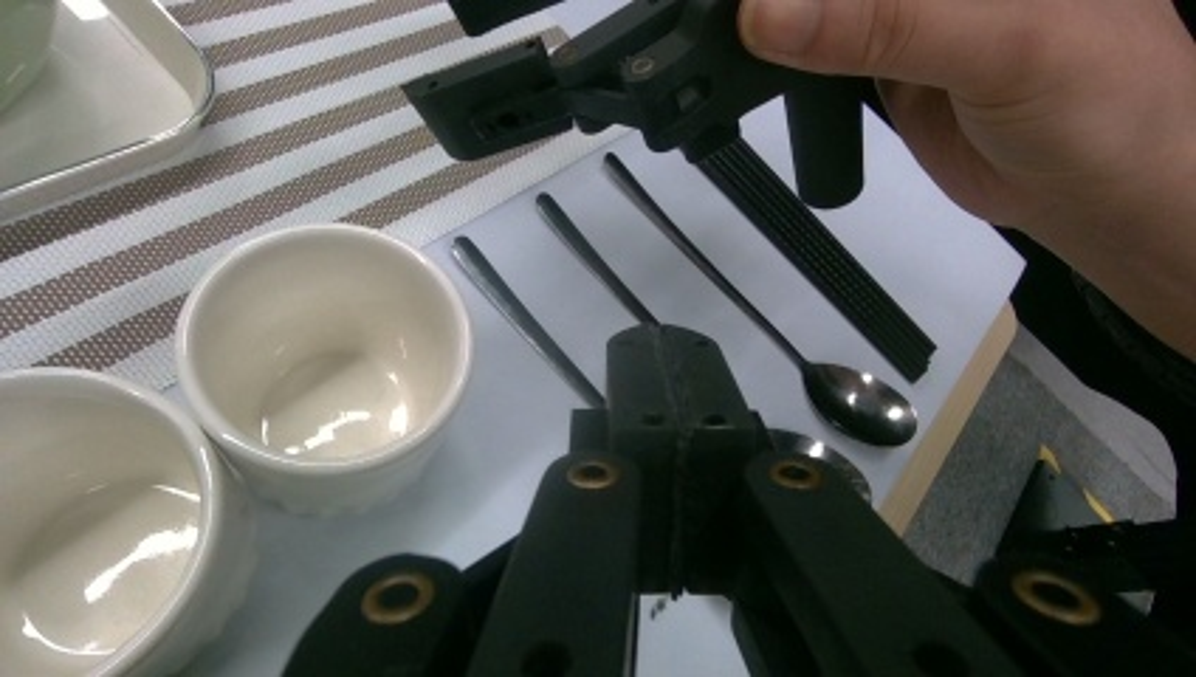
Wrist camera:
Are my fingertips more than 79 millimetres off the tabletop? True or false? true
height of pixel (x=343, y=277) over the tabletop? 54 millimetres
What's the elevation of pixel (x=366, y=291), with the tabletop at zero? 48 millimetres
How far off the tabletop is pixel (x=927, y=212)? 0 millimetres
